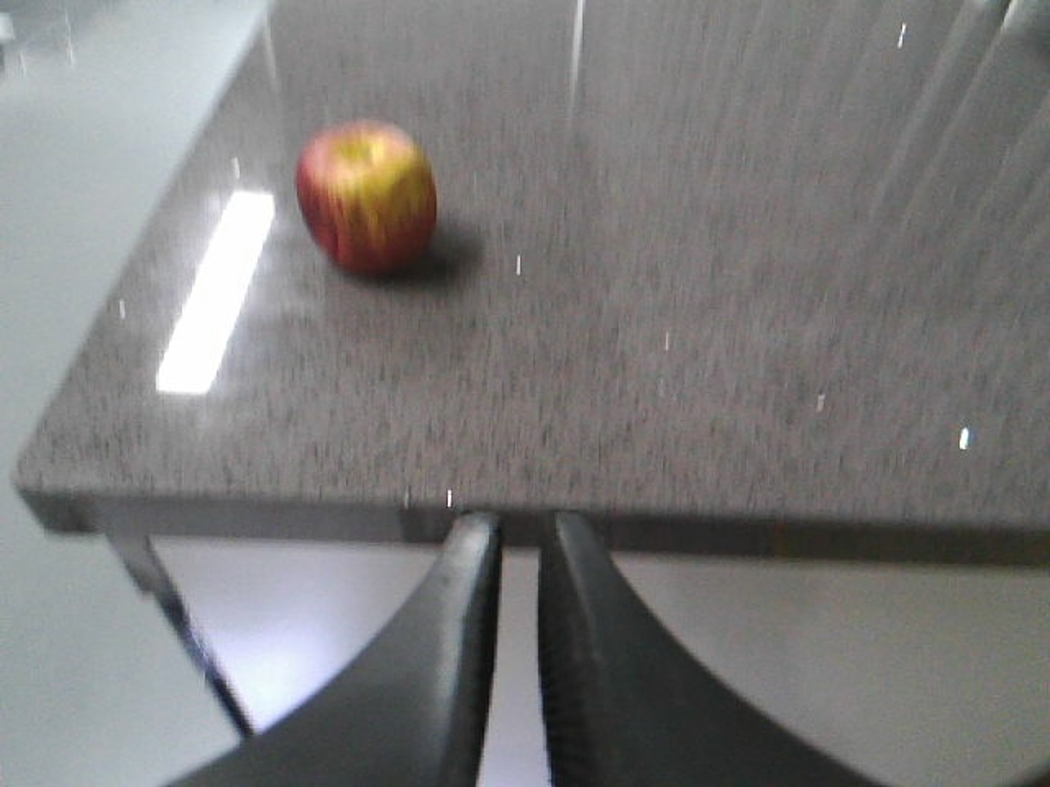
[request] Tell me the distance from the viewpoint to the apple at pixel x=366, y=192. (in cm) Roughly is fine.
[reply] 41
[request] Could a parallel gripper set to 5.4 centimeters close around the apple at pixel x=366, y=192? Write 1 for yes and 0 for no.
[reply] 0
